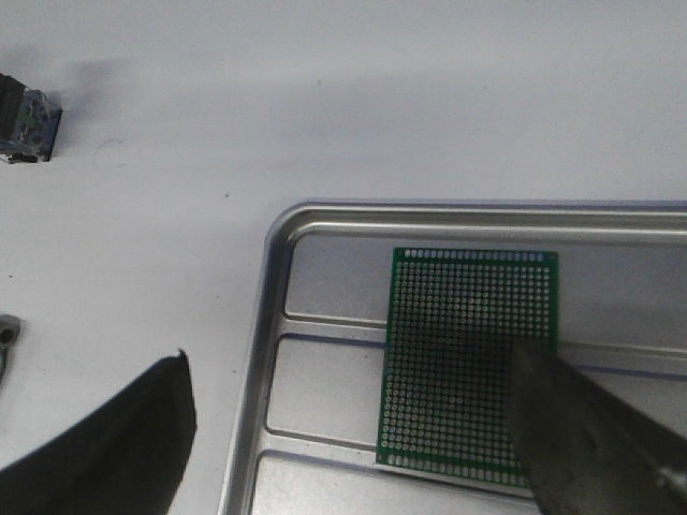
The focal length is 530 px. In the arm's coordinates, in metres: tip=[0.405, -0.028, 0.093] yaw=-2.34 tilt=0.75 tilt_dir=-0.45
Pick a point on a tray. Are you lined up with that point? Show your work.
Tray: pixel (302, 455)
Spot straight below the gripper: (418, 407)
Offset right in the picture ≈ -0.046 m
Offset up in the picture ≈ -0.016 m
Picture right, in the arm's axes = (cos(yaw), sin(yaw)) = (cos(-2.34), sin(-2.34)) = (-0.696, -0.718)
Picture up, in the arm's axes = (-sin(yaw), cos(yaw)) = (0.718, -0.696)
Move = offset right × picture right + offset up × picture up = -0.046 × (-0.696, -0.718) + (-0.016) × (0.718, -0.696) = (0.021, 0.044) m
Goal = tip + move = (0.405, -0.028) + (0.021, 0.044) = (0.426, 0.016) m
Distance to move = √(0.021² + 0.044²) = 0.049 m
Lined up (within 0.02 m)? 0.049 ≥ 0.02, so no
